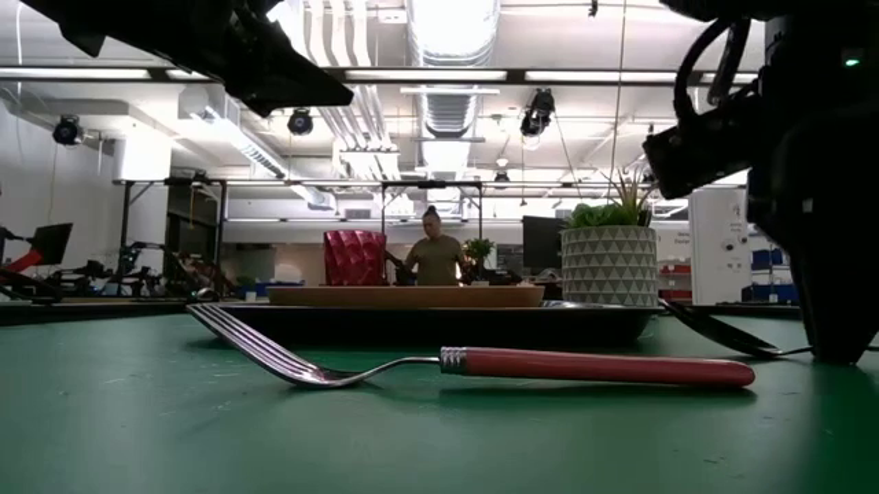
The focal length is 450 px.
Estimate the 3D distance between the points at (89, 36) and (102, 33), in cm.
0.9
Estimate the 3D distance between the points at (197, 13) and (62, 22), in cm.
14.2
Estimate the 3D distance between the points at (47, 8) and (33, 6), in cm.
0.9
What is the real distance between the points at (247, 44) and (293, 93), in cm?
4.6
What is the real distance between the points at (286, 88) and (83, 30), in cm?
15.5
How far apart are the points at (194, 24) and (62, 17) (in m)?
0.144
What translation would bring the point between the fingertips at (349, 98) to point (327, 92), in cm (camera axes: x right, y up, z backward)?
-1.6, 0.1, 1.2
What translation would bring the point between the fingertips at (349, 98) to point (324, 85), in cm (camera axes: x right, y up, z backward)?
-1.8, 0.6, 1.3
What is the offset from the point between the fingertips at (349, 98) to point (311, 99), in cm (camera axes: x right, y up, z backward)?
-3.0, -0.5, 1.2
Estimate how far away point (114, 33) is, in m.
0.347
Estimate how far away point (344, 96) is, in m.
0.380
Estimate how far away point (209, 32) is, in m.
0.280
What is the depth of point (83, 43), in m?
0.347
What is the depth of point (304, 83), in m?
0.366
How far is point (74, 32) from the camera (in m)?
0.336
